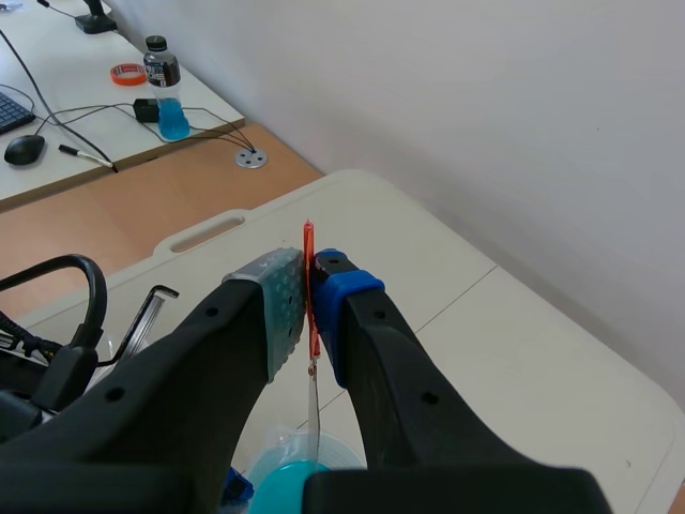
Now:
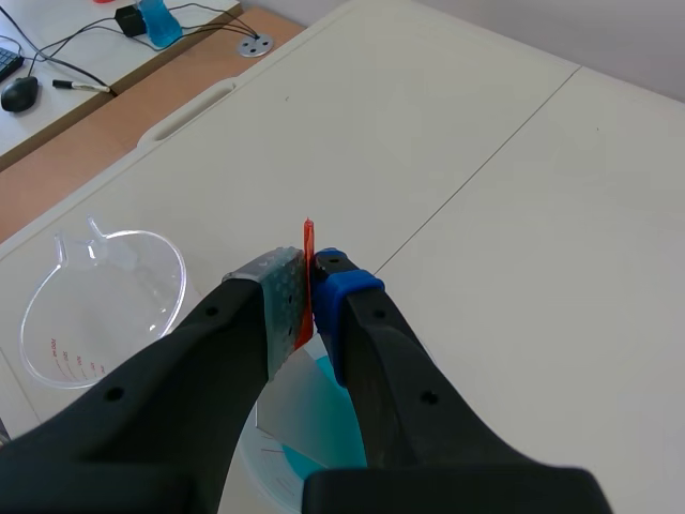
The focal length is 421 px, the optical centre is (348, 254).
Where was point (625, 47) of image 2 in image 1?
[531, 247]
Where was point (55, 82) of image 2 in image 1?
[61, 147]
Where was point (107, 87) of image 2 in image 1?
[111, 163]
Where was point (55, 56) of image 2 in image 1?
[68, 124]
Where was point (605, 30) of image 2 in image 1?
[519, 232]
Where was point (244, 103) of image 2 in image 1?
[251, 236]
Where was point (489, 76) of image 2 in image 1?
[435, 257]
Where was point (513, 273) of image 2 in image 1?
hidden
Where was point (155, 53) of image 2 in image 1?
[161, 143]
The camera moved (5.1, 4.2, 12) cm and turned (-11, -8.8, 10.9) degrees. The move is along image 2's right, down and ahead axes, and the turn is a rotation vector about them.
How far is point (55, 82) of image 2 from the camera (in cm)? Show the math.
Match in image 1: (61, 147)
Lens distortion: small
Without the rotation = (61, 147) rotated by (11, 8.8, -10.9) degrees = (114, 120)
Shift in x = 114 − 55 = 59 px
Pixels from centre = 114 − 348 = -234 px
Depth = (focal length × move right − pixels from centre × move ahead) / shift = (421 × 5.1 − (-234) × 12) / 59 = (2147.1 − (-2808)) / 59 = 4955.1 / 59 = 84.0 cm
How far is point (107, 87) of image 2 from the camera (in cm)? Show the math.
Match in image 1: (111, 163)
Lens distortion: small
Without the rotation = (111, 163) rotated by (11, 8.8, -10.9) degrees = (161, 125)
Shift in x = 161 − 107 = 54 px
Pixels from centre = 161 − 348 = -187 px
Depth = (focal length × move right − pixels from centre × move ahead) / shift = (421 × 5.1 − (-187) × 12) / 54 = (2147.1 − (-2244)) / 54 = 4391.1 / 54 = 81.3 cm
